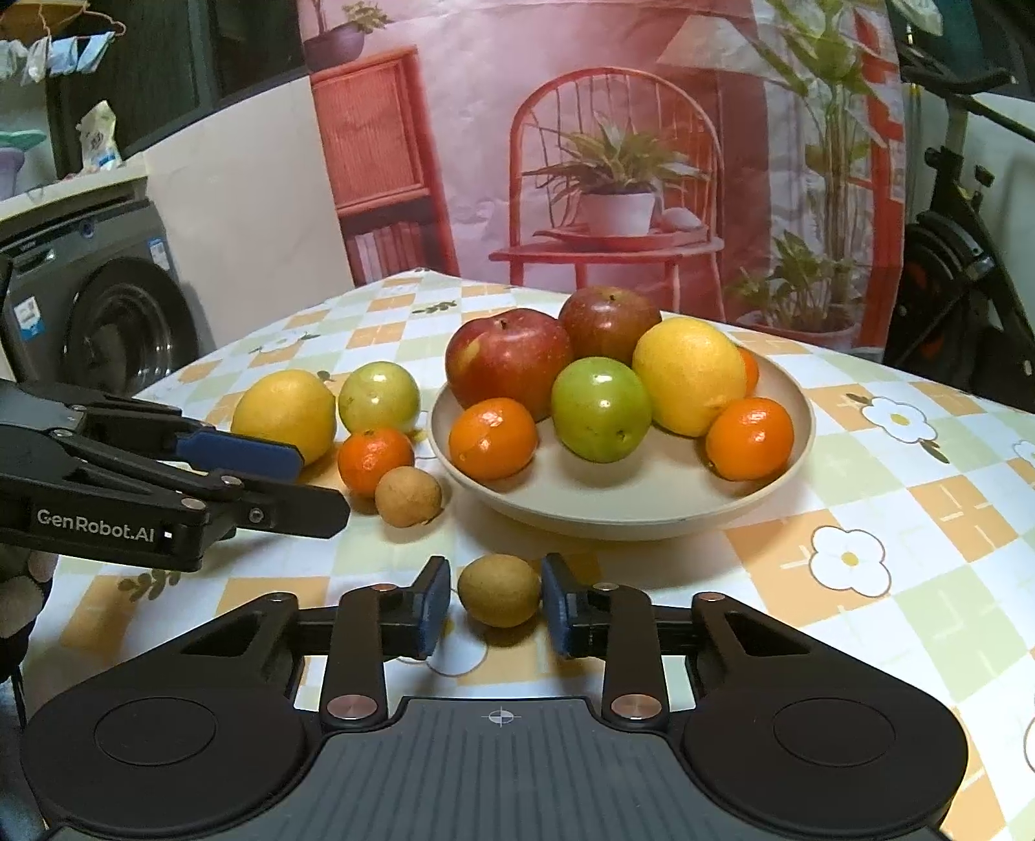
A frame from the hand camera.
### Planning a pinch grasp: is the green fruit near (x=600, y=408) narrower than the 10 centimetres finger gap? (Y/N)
Y.

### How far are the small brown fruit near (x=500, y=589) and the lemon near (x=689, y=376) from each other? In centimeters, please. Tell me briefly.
13.1 centimetres

